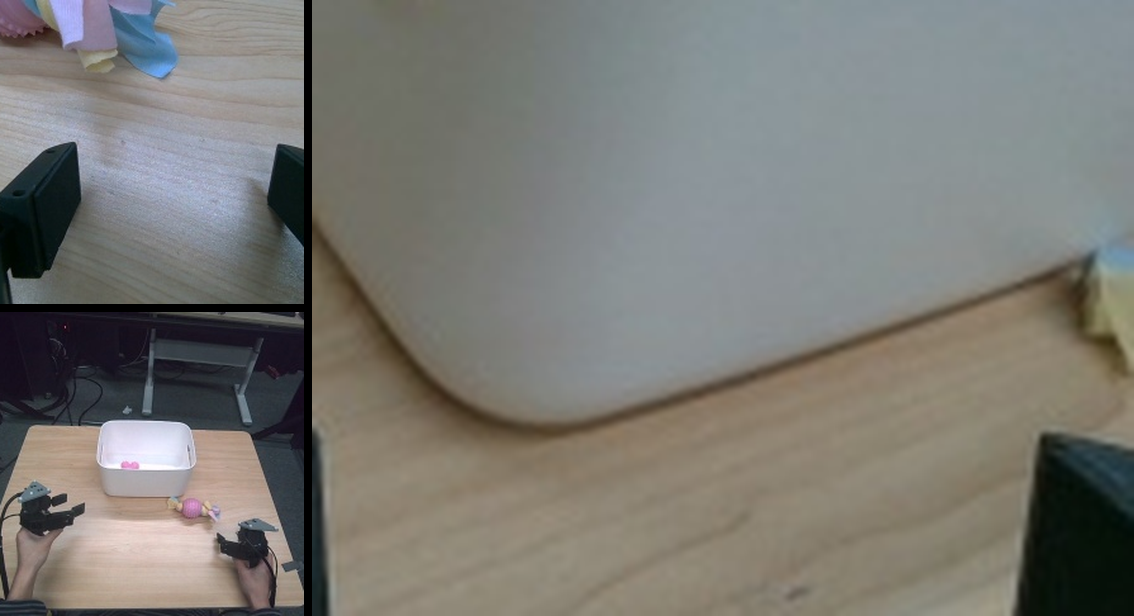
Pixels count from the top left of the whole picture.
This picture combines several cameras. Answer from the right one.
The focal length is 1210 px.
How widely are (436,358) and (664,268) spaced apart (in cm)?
5.3

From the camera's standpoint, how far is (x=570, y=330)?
0.236m

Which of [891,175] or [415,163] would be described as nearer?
[415,163]

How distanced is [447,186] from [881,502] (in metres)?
0.125

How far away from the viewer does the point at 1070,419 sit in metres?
0.327

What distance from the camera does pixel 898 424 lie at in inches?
11.92

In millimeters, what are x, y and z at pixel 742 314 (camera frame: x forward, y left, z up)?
(260, -3, -2)

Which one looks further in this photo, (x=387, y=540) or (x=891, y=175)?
(x=891, y=175)

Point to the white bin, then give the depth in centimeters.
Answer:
(826, 36), 20.6 centimeters

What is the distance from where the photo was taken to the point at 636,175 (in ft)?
0.694

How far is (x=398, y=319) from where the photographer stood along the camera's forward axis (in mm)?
250

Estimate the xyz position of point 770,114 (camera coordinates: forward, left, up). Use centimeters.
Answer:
(21.2, -0.7, 3.3)

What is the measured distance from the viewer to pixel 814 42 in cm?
20.6

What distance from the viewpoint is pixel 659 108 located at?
0.203 m

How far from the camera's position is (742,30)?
19.6cm

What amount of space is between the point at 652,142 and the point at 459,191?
0.129 feet

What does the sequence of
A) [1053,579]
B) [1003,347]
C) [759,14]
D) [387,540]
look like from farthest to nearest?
[1003,347], [387,540], [759,14], [1053,579]

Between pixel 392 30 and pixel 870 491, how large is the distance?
14.6 centimetres
